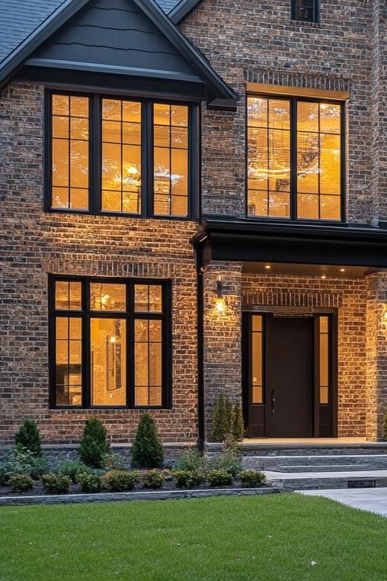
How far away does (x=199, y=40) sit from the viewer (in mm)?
17840

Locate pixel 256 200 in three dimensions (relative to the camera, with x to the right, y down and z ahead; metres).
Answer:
(1.10, -1.58, 18.18)

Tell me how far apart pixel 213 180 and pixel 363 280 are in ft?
11.3

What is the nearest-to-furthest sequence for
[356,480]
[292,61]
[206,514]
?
[206,514], [356,480], [292,61]

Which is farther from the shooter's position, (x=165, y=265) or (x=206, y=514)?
(x=165, y=265)

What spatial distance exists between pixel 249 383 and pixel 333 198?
3.64 m

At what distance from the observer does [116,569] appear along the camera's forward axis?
8212 mm

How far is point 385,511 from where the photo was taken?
1158cm

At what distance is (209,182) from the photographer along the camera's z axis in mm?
17585

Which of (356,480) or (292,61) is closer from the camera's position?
(356,480)

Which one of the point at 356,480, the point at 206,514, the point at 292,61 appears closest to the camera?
the point at 206,514

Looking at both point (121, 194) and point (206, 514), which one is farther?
point (121, 194)

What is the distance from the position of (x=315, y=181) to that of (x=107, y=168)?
3.91m

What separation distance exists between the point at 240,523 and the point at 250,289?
8.23 meters

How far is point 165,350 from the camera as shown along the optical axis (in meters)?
17.4

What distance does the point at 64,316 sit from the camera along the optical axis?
1694cm

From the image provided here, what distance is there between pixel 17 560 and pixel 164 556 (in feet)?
3.88

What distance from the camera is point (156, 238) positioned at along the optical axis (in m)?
17.3

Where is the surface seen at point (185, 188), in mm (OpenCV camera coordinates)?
(-137, -1721, 17644)

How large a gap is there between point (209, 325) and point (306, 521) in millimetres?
6858

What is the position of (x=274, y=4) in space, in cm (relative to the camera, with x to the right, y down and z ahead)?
(144, -507, 1827)

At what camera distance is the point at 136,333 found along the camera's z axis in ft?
56.9

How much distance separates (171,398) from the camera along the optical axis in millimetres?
17349
